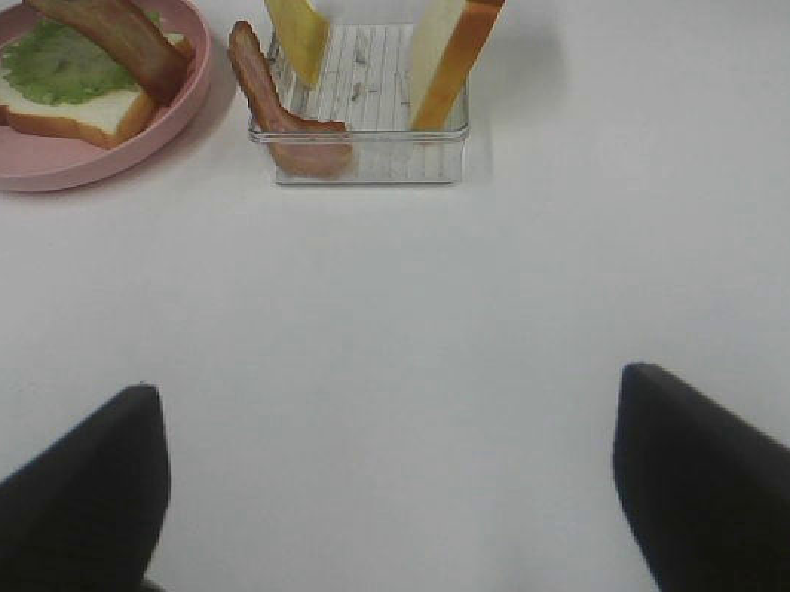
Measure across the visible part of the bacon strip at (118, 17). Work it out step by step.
Physical span ≈ 3.5 cm
Endpoints: (98, 44), (130, 2)
Span in the image = √((130 − 98)² + (44 − 2)²) = 53 px
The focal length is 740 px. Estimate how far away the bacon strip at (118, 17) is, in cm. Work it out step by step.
Depth = focal length × physical span / span in the image = 740 × 3.5 / 53 = 48.9 cm
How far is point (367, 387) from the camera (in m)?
0.39
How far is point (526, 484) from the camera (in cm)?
34.7
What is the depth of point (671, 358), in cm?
38.4
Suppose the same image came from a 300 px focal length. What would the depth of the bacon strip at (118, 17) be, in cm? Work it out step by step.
Depth = focal length × physical span / span in the image = 300 × 3.5 / 53 = 19.8 cm
